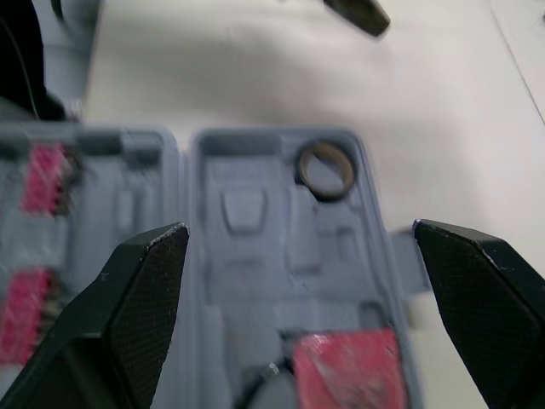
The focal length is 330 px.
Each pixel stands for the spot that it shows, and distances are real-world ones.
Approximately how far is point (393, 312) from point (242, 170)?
13.1cm

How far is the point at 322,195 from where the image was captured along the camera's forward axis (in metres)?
0.23

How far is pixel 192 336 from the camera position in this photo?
175 mm

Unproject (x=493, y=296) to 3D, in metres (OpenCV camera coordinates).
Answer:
(0.044, 0.019, 0.066)

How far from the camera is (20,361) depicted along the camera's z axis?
162 mm

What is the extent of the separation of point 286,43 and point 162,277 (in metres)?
0.27

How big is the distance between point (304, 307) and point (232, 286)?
0.04 meters

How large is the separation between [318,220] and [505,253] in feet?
0.50

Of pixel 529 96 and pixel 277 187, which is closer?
pixel 277 187

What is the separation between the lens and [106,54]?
0.26 meters

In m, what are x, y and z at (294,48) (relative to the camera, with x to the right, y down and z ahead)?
(0.018, -0.135, 0.289)

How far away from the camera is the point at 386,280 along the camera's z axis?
0.657ft

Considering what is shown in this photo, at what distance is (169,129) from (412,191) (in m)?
0.18

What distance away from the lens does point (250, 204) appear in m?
0.22

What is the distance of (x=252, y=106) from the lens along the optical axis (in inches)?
10.22

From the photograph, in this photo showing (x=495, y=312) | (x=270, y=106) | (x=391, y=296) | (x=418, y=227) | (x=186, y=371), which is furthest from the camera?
(x=270, y=106)

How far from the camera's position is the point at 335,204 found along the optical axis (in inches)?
8.95

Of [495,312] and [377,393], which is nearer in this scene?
[495,312]

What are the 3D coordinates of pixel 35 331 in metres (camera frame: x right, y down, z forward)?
(-0.123, 0.065, 0.171)

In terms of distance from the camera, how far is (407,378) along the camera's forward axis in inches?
7.18

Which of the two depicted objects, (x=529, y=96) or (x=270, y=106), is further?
(x=529, y=96)

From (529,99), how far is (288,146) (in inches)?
9.77

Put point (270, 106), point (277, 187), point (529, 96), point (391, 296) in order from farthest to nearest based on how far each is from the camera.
point (529, 96)
point (270, 106)
point (277, 187)
point (391, 296)
